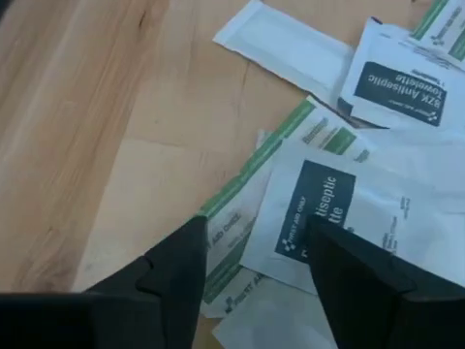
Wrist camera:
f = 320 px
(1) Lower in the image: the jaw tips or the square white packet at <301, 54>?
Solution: the jaw tips
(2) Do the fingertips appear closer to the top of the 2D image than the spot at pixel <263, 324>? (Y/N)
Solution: Y
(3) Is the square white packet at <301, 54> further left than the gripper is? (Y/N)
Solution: N
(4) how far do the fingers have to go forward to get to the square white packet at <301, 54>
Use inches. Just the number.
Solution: 2.3
